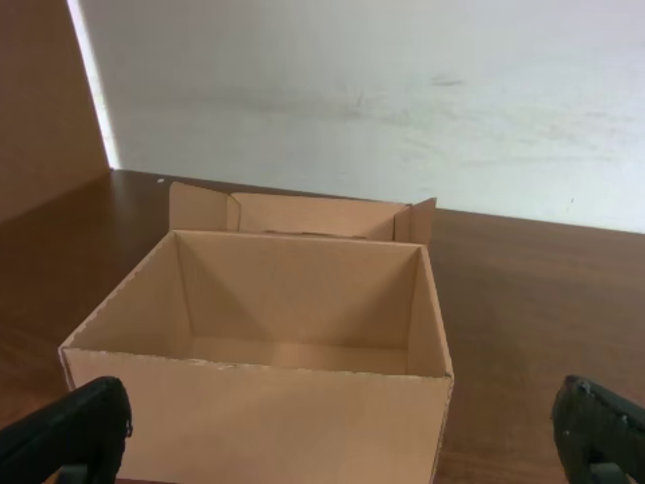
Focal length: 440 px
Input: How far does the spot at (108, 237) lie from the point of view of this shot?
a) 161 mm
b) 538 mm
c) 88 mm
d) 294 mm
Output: b
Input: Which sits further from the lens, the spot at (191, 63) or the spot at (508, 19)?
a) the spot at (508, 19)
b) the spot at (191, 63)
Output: b
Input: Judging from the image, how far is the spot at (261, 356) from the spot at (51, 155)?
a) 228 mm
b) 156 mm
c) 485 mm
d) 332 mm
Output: c
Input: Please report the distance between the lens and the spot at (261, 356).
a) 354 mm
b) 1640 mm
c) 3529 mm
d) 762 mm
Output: a
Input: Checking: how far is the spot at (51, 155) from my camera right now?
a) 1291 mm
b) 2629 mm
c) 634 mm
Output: c
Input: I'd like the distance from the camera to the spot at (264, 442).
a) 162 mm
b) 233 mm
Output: b
